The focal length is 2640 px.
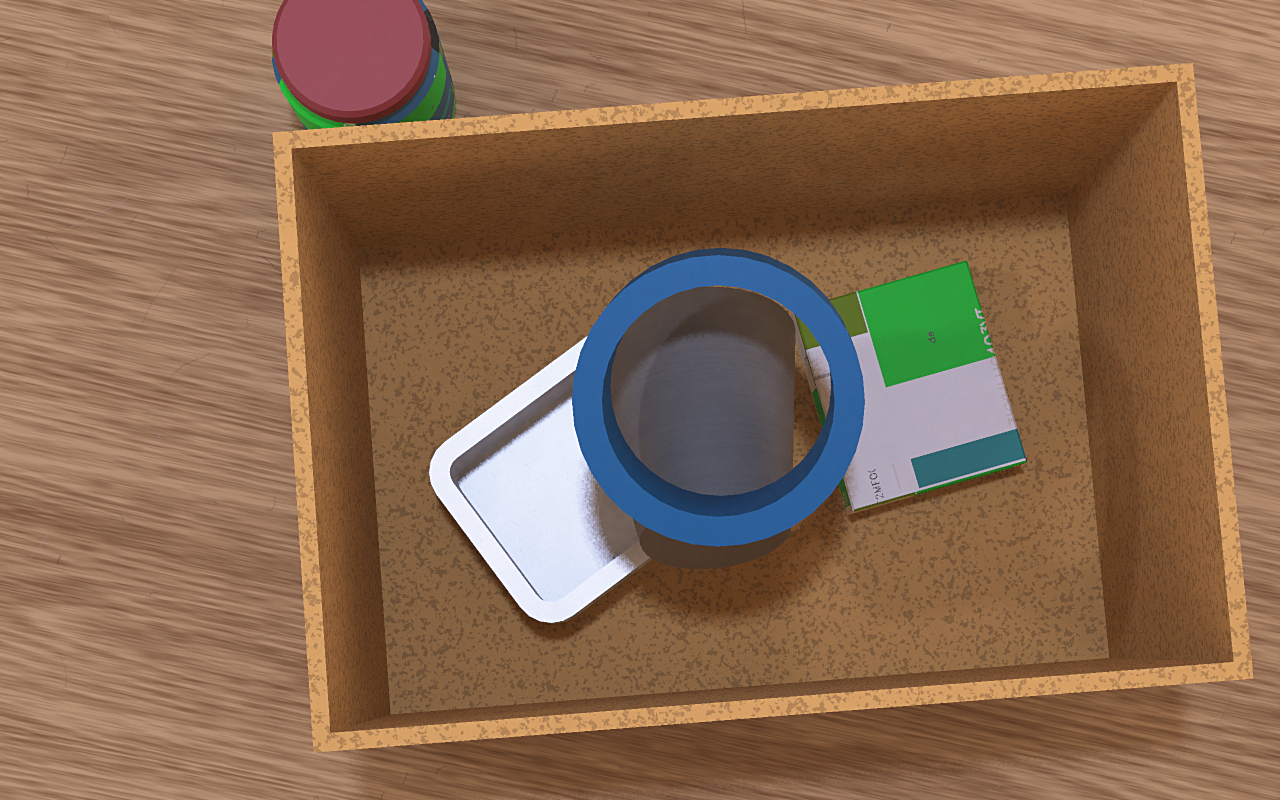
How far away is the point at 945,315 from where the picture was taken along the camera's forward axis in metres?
1.040

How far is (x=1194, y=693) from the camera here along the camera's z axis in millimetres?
1059

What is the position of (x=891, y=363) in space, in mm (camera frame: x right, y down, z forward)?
(99, -14, 1038)

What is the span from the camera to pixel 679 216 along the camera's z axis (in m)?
1.053

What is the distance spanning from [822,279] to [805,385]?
1.72 inches

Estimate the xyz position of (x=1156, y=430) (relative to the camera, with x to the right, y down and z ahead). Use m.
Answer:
(0.183, 0.011, 0.932)

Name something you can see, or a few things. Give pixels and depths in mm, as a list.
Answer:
- cup (708, 405): 926 mm

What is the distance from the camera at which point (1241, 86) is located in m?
1.082

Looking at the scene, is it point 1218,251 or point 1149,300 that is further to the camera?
point 1218,251

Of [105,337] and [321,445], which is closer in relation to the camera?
[321,445]

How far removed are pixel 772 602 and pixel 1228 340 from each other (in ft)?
0.703

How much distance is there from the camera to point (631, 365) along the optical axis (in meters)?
0.942

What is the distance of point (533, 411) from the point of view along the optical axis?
104.4 centimetres

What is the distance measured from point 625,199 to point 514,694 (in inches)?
8.09

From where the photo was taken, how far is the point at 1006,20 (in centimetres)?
108.4

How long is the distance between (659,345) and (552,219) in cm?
11.9

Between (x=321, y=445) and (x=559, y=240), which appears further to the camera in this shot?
(x=559, y=240)

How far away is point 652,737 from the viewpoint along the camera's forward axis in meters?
1.056
